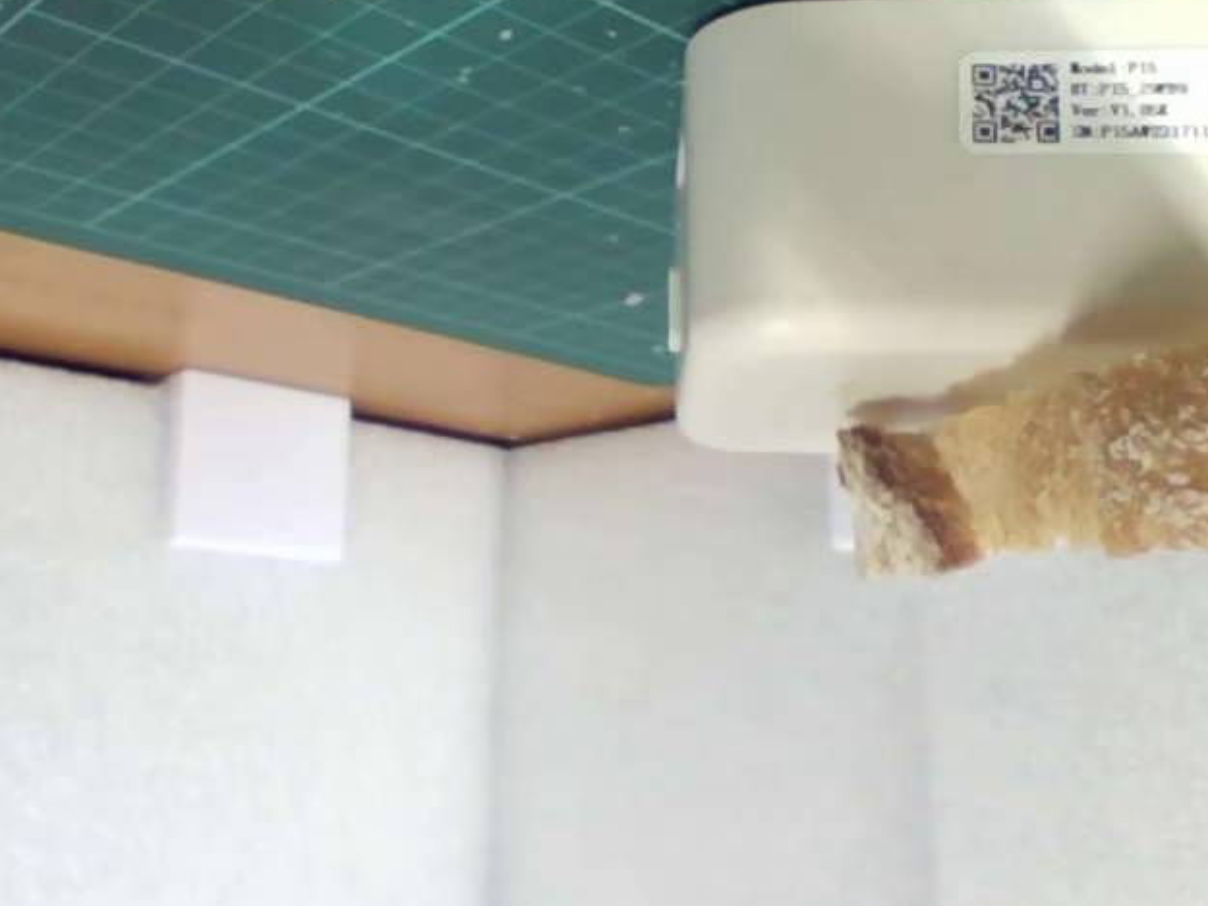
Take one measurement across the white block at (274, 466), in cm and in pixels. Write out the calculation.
Physical span ≈ 7.3 cm
Endpoints: (165, 463), (346, 468)
Span in pixels = sqrt((346 - 165)^2 + (468 - 463)^2) = 181 px
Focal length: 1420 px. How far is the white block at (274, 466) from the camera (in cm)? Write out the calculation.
Distance = focal length * physical span / span in pixels = 1420 * 7.3 / 181 = 57.3 cm
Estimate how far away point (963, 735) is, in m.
0.458
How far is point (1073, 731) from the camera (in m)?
0.433
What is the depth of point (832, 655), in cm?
49.8
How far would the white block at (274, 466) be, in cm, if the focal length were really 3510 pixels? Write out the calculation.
Distance = focal length * physical span / span in pixels = 3510 * 7.3 / 181 = 141.6 cm
